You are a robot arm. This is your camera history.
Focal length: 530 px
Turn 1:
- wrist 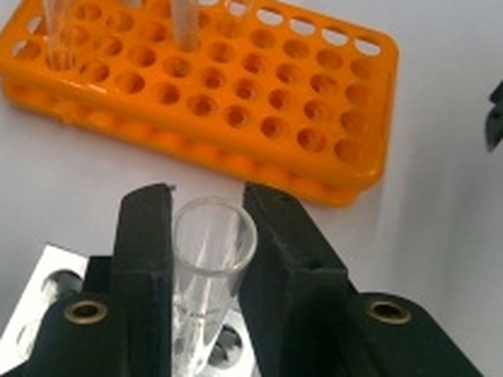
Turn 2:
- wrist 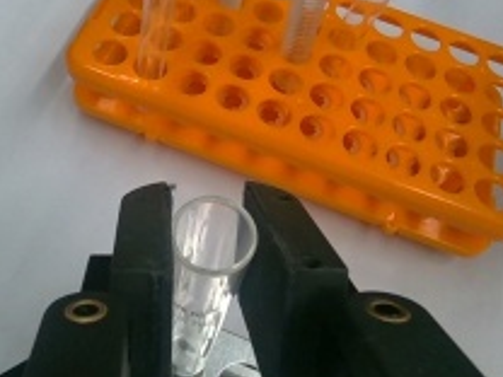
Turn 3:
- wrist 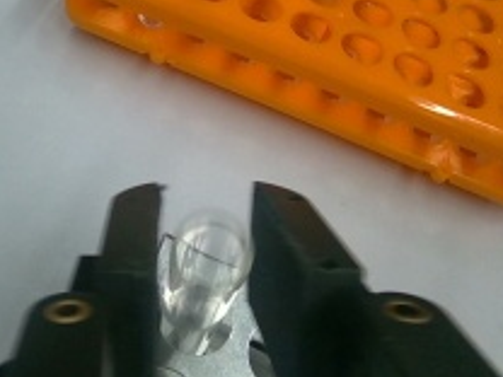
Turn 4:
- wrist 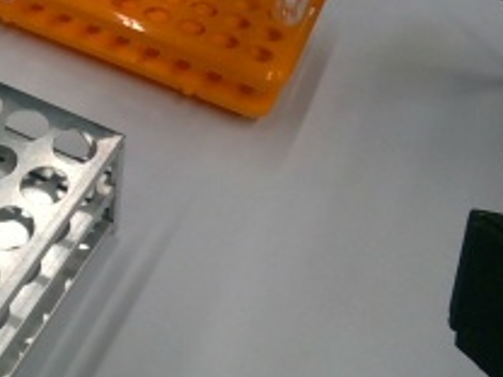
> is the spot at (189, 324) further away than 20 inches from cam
No
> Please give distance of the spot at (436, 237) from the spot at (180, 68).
Estimated: 7.3 inches.
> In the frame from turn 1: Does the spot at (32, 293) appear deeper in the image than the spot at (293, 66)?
No
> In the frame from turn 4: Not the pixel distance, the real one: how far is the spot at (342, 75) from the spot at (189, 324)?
It comes to 9.0 inches.
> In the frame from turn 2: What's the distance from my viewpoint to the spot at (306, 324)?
Close to 3.2 inches.
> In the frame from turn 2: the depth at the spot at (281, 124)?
Its depth is about 10.9 inches.
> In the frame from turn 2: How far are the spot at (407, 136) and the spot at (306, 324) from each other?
Estimated: 8.9 inches.
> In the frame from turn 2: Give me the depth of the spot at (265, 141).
I'd estimate 10.3 inches.
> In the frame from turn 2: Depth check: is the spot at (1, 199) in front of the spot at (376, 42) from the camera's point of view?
Yes
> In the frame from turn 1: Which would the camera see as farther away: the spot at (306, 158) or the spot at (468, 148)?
I think the spot at (468, 148).
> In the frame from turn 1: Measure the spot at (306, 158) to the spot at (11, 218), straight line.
~7.0 inches
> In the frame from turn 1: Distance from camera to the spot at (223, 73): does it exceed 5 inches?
Yes
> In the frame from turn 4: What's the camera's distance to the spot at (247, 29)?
Estimated at 13.1 inches.
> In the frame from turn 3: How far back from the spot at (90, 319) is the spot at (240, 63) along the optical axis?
The spot at (240, 63) sits 6.8 inches further back.
